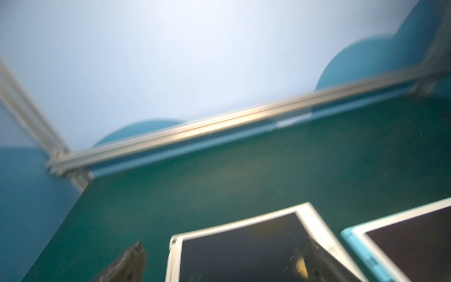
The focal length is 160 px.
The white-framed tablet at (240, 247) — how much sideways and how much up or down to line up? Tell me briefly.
Correction is 2.7 cm to the right and 14.4 cm down.
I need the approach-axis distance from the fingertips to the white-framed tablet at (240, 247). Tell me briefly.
Around 9.4 cm to go.
